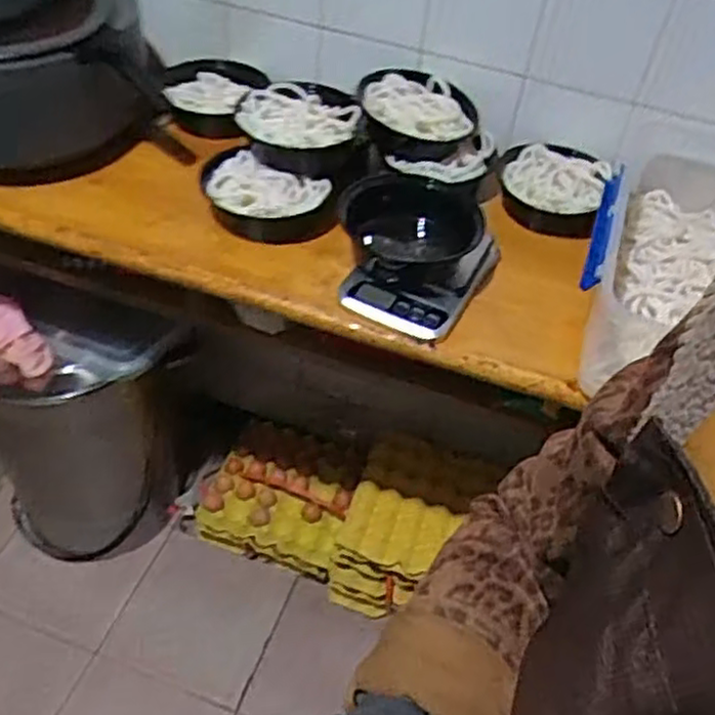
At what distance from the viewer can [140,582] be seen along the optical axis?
1.617 meters

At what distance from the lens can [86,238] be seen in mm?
938

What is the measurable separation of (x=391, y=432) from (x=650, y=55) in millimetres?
926

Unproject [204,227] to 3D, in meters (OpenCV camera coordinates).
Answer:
(-0.198, -0.168, 0.960)

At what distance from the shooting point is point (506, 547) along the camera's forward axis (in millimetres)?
391

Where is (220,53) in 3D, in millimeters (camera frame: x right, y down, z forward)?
(-239, -530, 1296)

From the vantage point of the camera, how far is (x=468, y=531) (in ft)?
1.370

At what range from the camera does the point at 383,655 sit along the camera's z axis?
351mm

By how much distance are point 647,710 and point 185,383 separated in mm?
1452

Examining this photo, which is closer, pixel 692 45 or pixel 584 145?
pixel 692 45

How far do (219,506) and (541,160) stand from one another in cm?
101.3

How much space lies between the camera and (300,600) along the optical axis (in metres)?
1.611

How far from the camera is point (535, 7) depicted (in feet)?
3.279

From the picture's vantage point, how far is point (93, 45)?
2.931 feet

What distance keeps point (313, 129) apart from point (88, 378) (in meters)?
0.606

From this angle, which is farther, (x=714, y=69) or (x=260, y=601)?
(x=260, y=601)

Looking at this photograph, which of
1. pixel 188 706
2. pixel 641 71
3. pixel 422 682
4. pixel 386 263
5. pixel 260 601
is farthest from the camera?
pixel 260 601

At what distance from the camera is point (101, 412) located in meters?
1.480

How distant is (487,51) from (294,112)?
291mm

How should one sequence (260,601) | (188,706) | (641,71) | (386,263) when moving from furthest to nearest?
(260,601)
(188,706)
(641,71)
(386,263)

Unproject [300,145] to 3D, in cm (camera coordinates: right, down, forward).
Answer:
(-7.3, -27.1, 95.1)

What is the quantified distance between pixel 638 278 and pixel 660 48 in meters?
0.332

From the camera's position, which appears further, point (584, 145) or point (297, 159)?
point (584, 145)
